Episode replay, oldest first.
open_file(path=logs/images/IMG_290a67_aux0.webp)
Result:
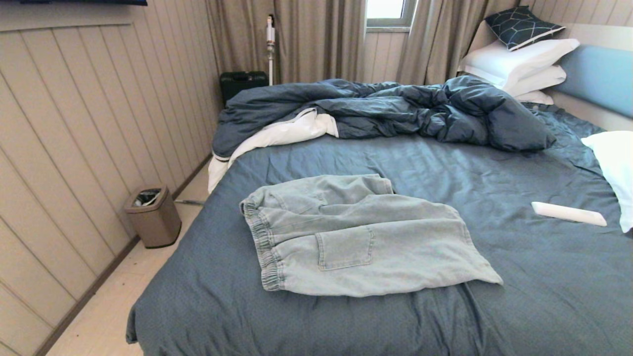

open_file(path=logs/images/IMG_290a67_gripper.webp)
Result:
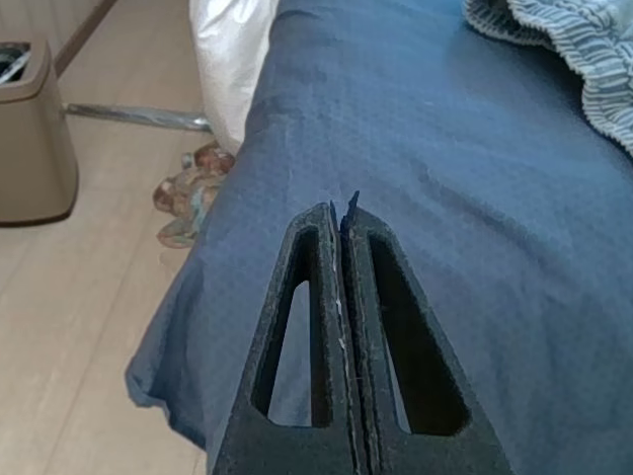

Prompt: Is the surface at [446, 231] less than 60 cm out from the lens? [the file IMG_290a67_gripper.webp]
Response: yes

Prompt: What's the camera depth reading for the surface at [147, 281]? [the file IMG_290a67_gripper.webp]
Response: 127.6 cm or so.

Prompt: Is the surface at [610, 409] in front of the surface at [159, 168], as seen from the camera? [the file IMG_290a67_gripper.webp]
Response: yes

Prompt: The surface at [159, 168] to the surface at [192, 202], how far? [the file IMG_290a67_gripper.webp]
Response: I get 14.5 cm.

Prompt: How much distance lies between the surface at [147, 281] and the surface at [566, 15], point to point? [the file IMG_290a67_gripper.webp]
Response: Around 97.6 cm.

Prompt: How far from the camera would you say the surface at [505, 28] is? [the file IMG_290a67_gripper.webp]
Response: I'd say 54.8 cm.

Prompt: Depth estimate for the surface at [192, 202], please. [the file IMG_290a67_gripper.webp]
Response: Close to 142.8 cm.

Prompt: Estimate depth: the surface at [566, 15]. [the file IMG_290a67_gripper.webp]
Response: Looks like 47.9 cm.

